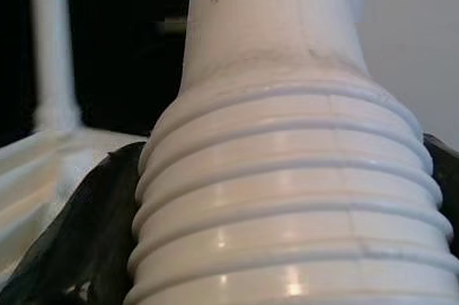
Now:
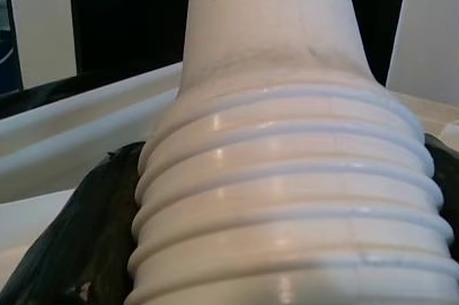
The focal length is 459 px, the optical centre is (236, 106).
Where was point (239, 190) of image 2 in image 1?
moved
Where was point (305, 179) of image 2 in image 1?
moved
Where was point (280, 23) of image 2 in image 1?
moved
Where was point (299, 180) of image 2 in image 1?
moved
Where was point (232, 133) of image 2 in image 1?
moved
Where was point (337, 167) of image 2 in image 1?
moved
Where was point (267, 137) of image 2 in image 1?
moved
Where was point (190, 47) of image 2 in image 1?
on the gripper
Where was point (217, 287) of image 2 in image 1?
moved
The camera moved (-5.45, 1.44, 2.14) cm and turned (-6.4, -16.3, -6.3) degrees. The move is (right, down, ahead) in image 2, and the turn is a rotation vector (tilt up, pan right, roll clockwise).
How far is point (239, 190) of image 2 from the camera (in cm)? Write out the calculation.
Same point in image 1: it moved, so can't triangulate
Estimated depth ≈ 5.7 cm
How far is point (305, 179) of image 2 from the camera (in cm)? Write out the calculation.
Same point in image 1: it moved, so can't triangulate
Estimated depth ≈ 5.7 cm
